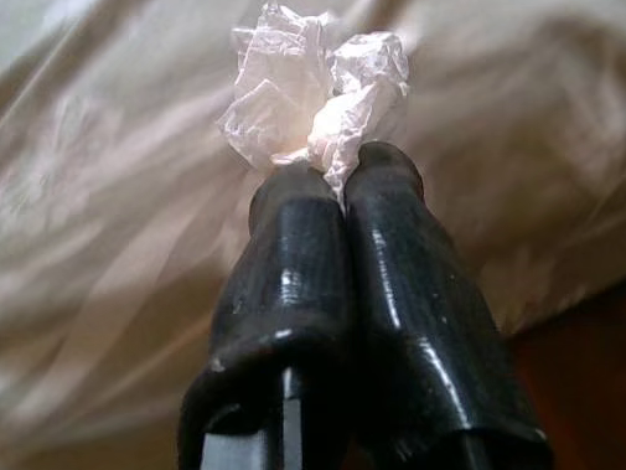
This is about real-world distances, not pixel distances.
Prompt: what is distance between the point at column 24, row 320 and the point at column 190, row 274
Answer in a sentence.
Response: Taking depth into account, the point at column 24, row 320 and the point at column 190, row 274 are 68mm apart.

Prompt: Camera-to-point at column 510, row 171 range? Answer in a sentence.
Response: The point at column 510, row 171 appears at a camera distance of 224mm.

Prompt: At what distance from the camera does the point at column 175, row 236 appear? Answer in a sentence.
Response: The distance from the camera to the point at column 175, row 236 is 204mm.

